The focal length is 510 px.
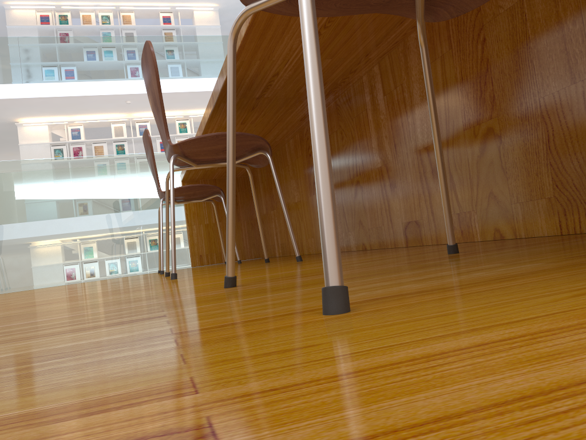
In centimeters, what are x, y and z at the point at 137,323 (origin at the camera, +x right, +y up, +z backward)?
(-12, -8, -40)

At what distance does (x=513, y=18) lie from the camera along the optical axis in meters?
0.99

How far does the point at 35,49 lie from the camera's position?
25.3ft

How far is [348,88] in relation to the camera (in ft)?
5.71

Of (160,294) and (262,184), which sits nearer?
(160,294)

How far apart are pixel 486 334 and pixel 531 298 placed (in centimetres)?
9

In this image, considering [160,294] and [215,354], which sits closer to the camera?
[215,354]

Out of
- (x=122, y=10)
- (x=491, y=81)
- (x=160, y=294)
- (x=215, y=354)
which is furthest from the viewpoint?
(x=122, y=10)

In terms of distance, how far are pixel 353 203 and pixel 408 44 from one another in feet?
2.04

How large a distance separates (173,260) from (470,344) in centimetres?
126

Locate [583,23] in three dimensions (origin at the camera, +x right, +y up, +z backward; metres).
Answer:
(0.48, 0.33, -0.84)

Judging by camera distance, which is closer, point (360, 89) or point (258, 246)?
point (360, 89)

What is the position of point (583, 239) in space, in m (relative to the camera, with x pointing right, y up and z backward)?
(0.42, -0.03, -0.73)

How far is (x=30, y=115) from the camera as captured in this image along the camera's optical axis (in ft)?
27.3

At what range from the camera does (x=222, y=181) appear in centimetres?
334

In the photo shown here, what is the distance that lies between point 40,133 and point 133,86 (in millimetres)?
2019

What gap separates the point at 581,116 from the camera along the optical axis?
34.1 inches

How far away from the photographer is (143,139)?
2.47m

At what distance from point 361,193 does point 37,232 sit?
215 centimetres

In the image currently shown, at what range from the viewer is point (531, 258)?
1.70 ft

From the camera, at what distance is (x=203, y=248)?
3270 mm

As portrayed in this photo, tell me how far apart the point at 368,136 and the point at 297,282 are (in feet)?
3.61

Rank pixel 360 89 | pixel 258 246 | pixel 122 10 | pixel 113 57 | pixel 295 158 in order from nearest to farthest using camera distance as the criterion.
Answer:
1. pixel 360 89
2. pixel 295 158
3. pixel 258 246
4. pixel 113 57
5. pixel 122 10
